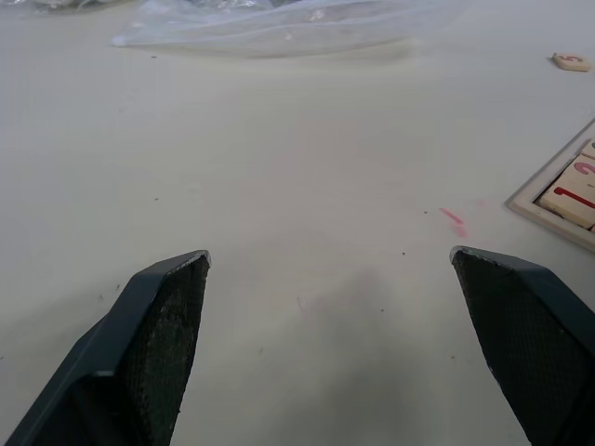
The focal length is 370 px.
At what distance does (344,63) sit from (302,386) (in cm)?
29.8

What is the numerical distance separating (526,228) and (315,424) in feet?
0.475

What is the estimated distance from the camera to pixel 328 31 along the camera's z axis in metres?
0.375

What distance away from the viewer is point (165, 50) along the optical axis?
0.332 meters

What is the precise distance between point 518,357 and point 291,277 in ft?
0.300

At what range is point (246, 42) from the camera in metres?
0.343

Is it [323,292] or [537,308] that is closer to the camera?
[537,308]

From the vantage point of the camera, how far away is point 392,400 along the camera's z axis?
115mm

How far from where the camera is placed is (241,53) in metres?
0.334

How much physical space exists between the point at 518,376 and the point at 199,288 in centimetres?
7.5

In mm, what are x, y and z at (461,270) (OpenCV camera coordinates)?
(44, 13, 97)

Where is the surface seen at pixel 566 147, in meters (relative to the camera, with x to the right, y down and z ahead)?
(0.184, -0.052, 0.246)

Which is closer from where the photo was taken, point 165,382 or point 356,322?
point 165,382

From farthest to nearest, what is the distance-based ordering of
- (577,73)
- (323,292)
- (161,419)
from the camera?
(577,73)
(323,292)
(161,419)

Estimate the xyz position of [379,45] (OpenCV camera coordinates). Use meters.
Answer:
(0.085, -0.183, 0.374)

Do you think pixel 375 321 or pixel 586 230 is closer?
pixel 375 321

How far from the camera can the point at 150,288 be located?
0.226 ft

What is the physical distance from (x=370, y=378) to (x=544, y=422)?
0.201 ft

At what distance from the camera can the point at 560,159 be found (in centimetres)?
23.3

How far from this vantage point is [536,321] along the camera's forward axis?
0.222ft

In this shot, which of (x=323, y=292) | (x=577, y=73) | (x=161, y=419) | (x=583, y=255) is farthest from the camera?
(x=577, y=73)

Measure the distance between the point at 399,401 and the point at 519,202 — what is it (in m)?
0.140

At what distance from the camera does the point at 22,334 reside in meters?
0.127
